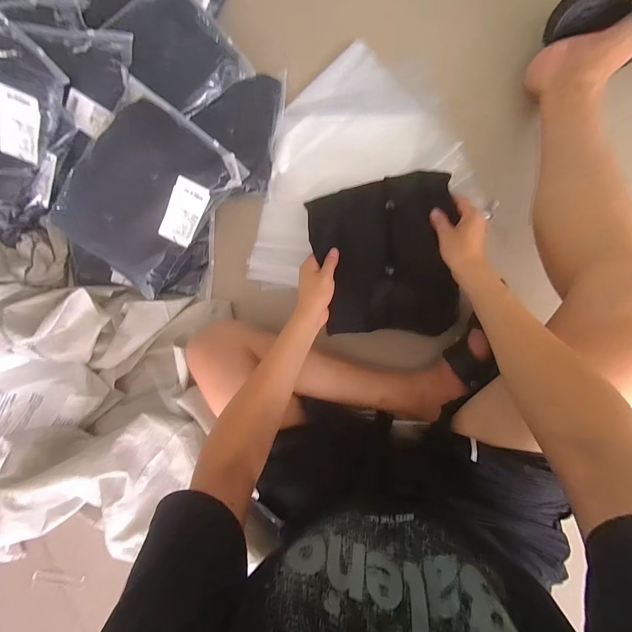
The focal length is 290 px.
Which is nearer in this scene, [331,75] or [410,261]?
[410,261]

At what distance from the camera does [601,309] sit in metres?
0.375

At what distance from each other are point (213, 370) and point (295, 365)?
0.159 m

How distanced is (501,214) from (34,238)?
104.9cm

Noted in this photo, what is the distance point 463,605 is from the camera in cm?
22.9

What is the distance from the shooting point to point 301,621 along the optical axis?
231 millimetres

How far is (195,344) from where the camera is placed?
1.719 ft

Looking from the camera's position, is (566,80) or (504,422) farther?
(566,80)

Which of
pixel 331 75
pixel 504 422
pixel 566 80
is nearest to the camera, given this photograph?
pixel 504 422

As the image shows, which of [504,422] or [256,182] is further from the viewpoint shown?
[256,182]

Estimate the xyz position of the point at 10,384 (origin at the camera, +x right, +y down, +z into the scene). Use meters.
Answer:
(-0.697, 0.155, 0.670)

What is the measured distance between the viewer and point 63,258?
2.338 ft

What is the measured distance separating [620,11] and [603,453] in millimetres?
694

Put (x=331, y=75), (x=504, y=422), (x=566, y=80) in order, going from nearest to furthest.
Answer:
1. (x=504, y=422)
2. (x=566, y=80)
3. (x=331, y=75)

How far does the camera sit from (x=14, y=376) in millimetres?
667

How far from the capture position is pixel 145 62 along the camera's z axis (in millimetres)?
627

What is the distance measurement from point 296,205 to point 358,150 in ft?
0.575

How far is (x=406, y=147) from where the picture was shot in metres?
0.608

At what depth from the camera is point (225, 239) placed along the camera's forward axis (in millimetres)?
684

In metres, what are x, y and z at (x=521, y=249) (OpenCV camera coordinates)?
(0.395, -0.127, 0.565)

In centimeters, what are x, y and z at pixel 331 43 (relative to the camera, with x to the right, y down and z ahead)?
(3.8, -67.4, 72.6)

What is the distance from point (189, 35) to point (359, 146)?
0.440 meters

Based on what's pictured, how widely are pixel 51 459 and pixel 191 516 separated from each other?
56.4cm
